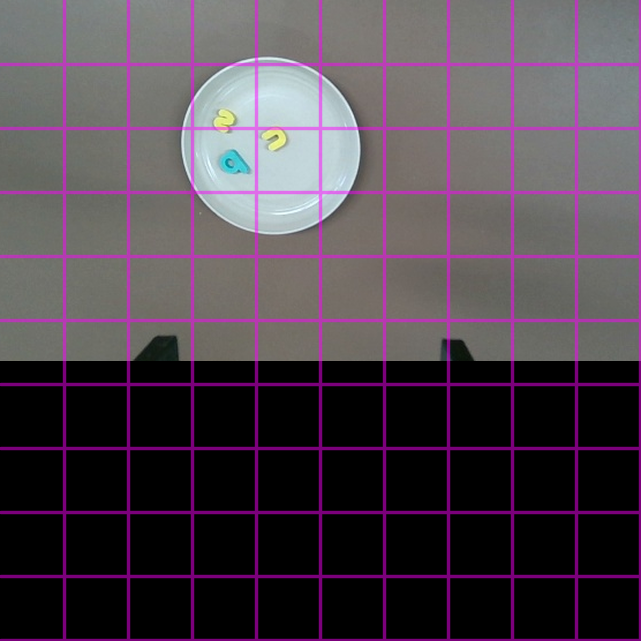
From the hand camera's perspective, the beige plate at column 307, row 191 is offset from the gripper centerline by 1.2 cm up.
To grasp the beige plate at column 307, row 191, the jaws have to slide left.
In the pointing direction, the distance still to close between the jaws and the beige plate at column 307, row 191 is 36.9 cm.
